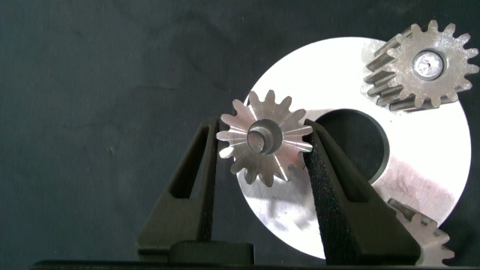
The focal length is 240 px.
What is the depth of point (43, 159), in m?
0.19
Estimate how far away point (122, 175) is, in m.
0.18
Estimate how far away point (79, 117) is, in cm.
18.2
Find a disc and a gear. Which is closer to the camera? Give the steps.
Disc: pixel (319, 74), depth ≈ 15.3 cm
Gear: pixel (264, 135), depth ≈ 10.4 cm
Depths: 10.4 < 15.3
Answer: gear
